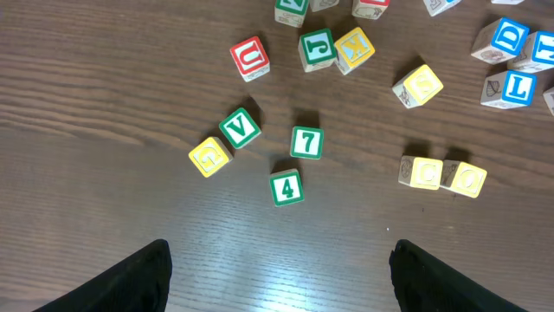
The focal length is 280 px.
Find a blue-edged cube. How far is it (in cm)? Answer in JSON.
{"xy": [508, 89], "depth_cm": 27.6}
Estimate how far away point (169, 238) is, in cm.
31.2
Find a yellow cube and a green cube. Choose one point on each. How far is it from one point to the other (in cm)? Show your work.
Yellow cube: at (210, 156), depth: about 27.7 cm
Green cube: at (239, 128), depth: about 27.6 cm
Gap in the image plane: about 3.9 cm
Depth gap = 27.7 - 27.6 = 0.1 cm
Distance = sqrt(gap in the image plane^2 + depth gap^2) = sqrt(3.9^2 + 0.1^2) = 3.9 cm
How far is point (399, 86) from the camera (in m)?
0.287
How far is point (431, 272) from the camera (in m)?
0.069
